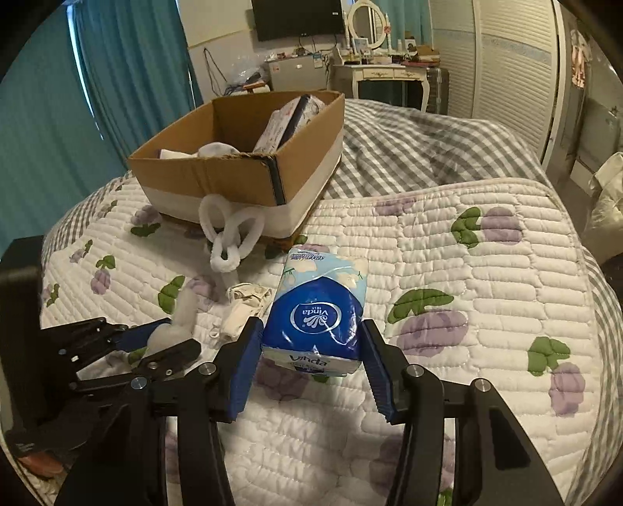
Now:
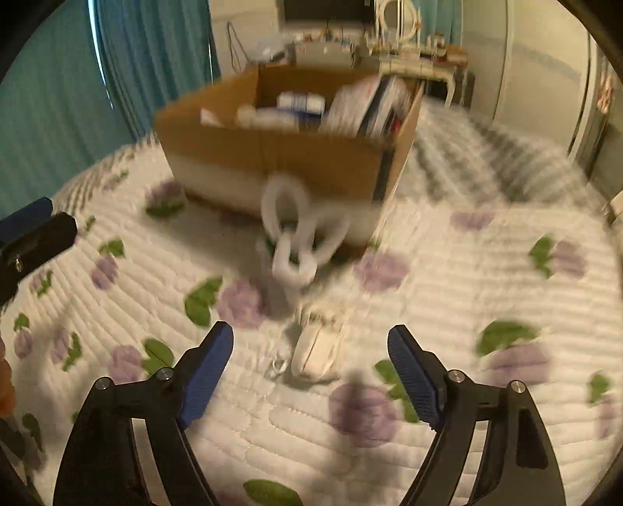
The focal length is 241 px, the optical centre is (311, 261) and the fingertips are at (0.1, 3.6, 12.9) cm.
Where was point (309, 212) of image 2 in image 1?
[231, 218]
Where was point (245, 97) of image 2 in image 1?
[203, 129]
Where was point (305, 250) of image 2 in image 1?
[231, 246]
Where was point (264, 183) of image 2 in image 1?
[201, 200]
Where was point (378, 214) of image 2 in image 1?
[287, 212]
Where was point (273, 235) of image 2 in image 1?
[210, 238]
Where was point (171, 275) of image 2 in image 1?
[149, 277]
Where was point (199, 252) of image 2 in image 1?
[169, 257]
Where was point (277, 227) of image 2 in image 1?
[213, 232]
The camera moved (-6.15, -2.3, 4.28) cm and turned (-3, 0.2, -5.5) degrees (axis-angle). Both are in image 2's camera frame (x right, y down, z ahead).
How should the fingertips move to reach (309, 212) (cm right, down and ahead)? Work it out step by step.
Same point in image 1: (231, 218)
Lens distortion: small
With the camera's turn undone = (231, 218) rotated by (3, -0.2, 5.5) degrees = (234, 197)
Shift in x = 234 - 309 = -75 px
Pixels from centre = 234 - 311 = -77 px
Depth = (focal length × move right - pixels from centre × move ahead) / shift = (241 × (-6.15) - (-77) × 4.28) / (-75) = (-1482.15 - (-329.56)) / (-75) = -1152.59 / (-75) = 15.4 cm
Right of the camera = (x - centre x) × depth / focal length = (309 - 311) × 15.4 / 241 = -0.1 cm
Down from the camera = (y - centre y) × depth / focal length = (212 - 261) × 15.4 / 241 = -3.1 cm
Offset = (right, down, depth) - fingertips = (-0.1, -3.1, 15.4) - (0.1, 3.6, 12.9) = (-0.2, -6.7, 2.5) cm
Is that point where the fingertips would close? no
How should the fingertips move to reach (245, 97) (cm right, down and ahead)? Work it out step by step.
Same point in image 1: (203, 129)
Lens distortion: too large to triangulate
Estimated depth ≈ 21.6 cm
Right of the camera ≈ -7.4 cm
Down from the camera ≈ -18.4 cm
Offset = (right, down, depth) - fingertips = (-7.4, -18.4, 21.6) - (0.1, 3.6, 12.9) = (-7.5, -22.0, 8.7) cm
Is that point where the fingertips would close? no
